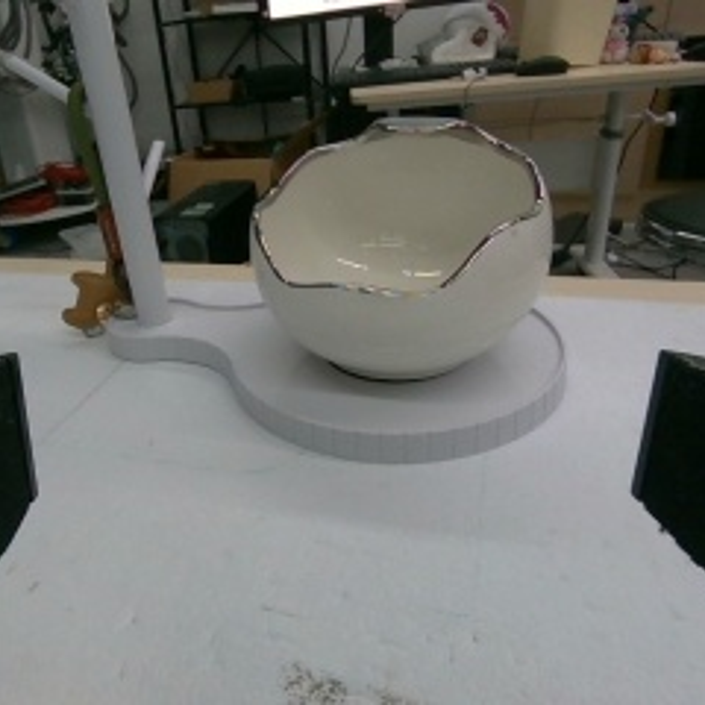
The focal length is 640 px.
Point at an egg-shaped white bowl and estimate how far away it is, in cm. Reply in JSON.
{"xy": [403, 221], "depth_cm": 33.7}
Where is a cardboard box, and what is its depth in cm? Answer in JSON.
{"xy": [198, 168], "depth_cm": 264.4}
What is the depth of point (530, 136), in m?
2.12
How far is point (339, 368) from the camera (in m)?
0.31
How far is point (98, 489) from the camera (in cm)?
27.1
